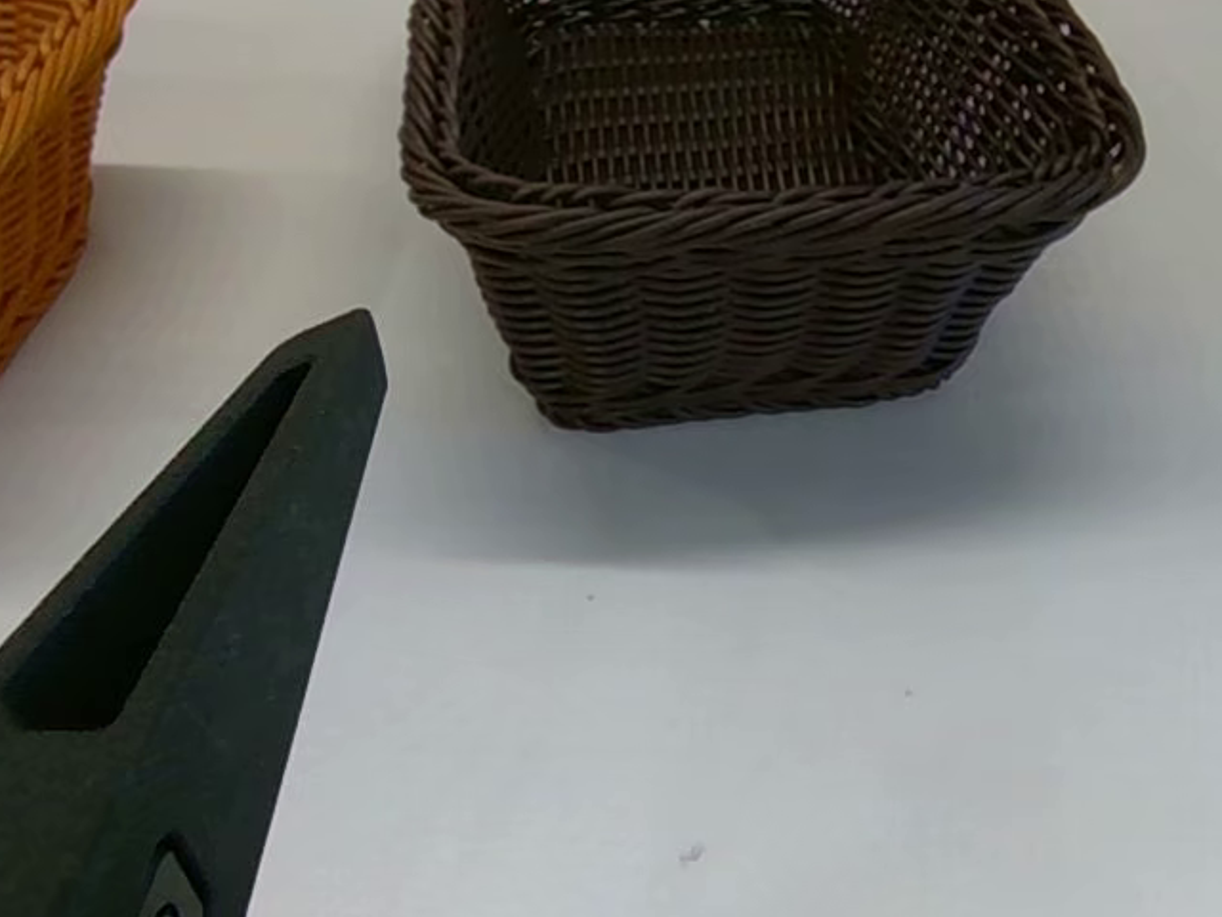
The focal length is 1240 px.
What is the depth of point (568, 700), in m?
0.304
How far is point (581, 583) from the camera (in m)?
0.332
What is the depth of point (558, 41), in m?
0.543
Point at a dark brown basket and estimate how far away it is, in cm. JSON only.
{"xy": [776, 117], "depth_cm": 50.2}
